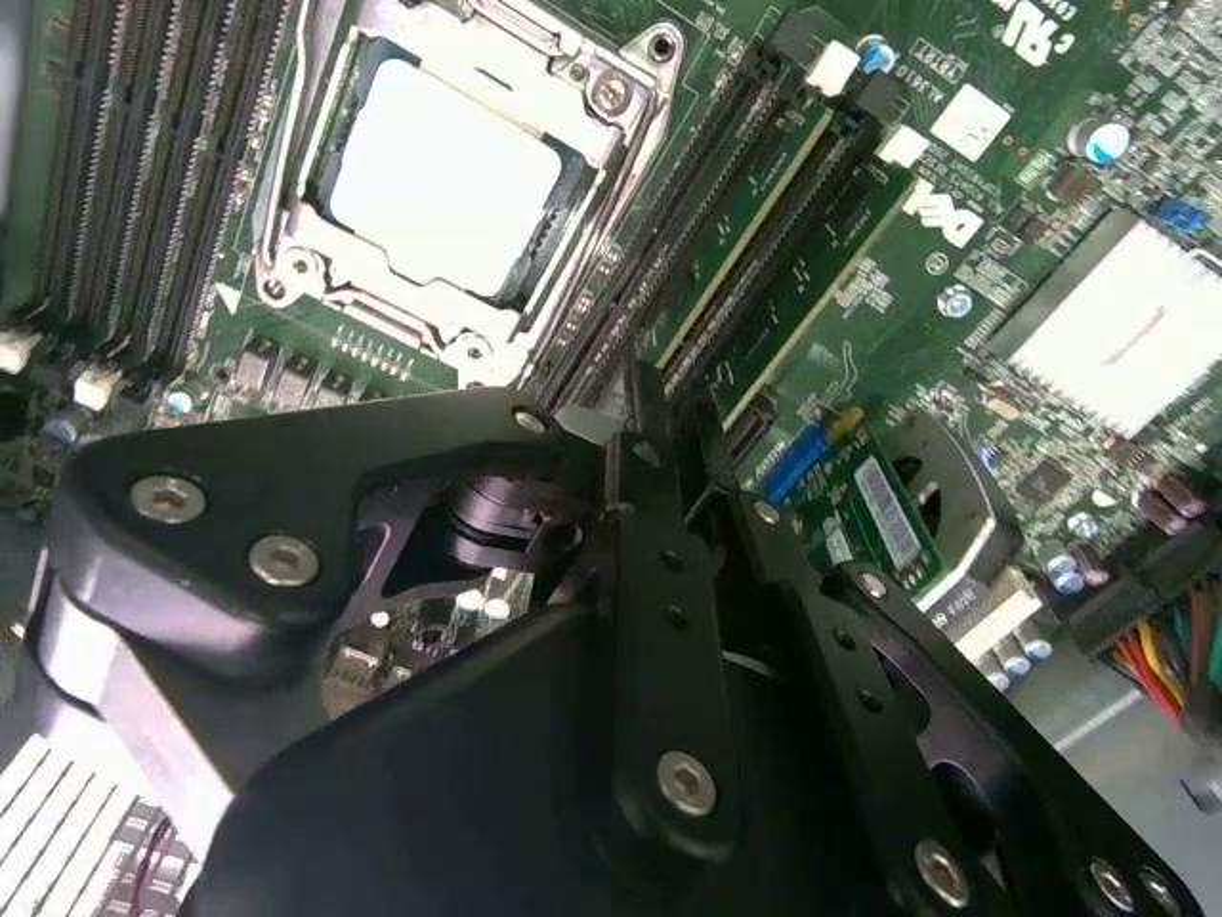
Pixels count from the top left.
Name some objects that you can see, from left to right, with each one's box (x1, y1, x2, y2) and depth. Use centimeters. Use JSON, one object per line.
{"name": "green motherboard", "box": [0, 0, 1222, 592], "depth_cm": 17.6}
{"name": "green circuit board", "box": [0, 0, 1222, 546], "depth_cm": 16.4}
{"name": "green circuit board", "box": [796, 426, 945, 600], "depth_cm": 17.7}
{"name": "multicolored wire bundle", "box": [1109, 583, 1222, 724], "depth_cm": 20.7}

